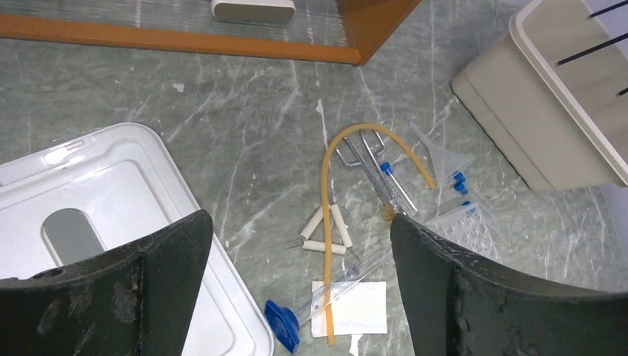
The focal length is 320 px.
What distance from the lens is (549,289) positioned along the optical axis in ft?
0.21

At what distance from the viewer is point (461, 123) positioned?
53.2cm

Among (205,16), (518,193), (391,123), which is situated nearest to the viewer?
(205,16)

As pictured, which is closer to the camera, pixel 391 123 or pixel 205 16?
pixel 205 16

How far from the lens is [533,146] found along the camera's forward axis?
491 mm

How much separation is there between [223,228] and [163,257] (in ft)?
0.84

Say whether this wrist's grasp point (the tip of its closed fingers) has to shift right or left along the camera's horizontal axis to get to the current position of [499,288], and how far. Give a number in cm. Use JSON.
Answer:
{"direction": "right", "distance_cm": 4.4}

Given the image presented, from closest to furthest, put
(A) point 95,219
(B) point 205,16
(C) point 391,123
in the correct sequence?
(A) point 95,219
(B) point 205,16
(C) point 391,123

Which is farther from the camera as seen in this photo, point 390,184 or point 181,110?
point 390,184

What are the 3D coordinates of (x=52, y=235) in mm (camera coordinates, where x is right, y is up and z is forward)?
(-230, -49, 280)

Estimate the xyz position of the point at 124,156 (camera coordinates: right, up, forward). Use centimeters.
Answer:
(-19.1, 2.3, 32.1)

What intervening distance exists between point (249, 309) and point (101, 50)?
32.4cm

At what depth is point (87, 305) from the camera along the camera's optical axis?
0.219 feet

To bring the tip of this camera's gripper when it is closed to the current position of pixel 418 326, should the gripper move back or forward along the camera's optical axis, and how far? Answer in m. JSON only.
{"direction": "back", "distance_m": 0.040}

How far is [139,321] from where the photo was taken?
0.285 ft

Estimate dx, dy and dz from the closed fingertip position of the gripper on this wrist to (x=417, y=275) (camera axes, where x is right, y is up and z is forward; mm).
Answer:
(42, -15, -40)

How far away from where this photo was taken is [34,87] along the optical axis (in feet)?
1.04

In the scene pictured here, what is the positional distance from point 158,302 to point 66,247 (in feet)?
0.83

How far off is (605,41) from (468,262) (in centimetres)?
63.9

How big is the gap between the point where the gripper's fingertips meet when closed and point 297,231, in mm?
235

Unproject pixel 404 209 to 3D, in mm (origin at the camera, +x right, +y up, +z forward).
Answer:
(127, -41, 445)

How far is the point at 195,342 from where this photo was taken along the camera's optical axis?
301mm

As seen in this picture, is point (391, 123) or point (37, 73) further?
point (391, 123)

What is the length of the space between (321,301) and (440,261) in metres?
0.30

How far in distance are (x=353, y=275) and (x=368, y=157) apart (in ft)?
0.52

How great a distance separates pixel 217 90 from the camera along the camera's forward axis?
15.29 inches

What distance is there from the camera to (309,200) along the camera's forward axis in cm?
39.5
